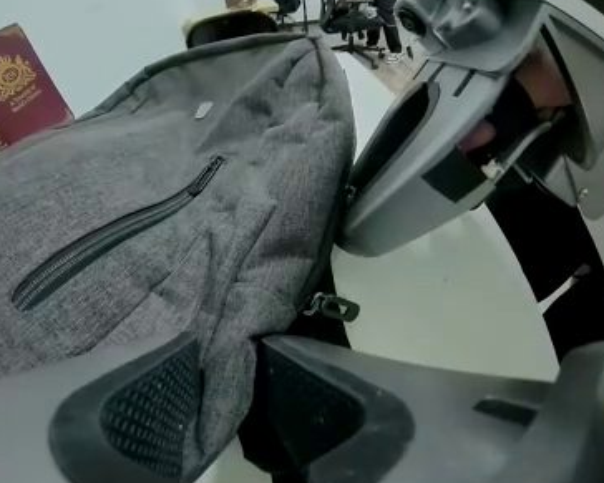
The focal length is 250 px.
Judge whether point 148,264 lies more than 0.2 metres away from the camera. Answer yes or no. No
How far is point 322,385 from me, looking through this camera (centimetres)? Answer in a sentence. Seen from the camera, point 322,385 lies at a depth of 7.7 centimetres.
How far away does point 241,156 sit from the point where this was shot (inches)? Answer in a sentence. Point 241,156 is at a depth of 6.5 inches.
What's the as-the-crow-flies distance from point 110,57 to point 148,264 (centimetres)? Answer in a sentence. Measured point to point, point 110,57 and point 148,264 are 82.4 centimetres apart.
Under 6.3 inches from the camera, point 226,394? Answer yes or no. Yes
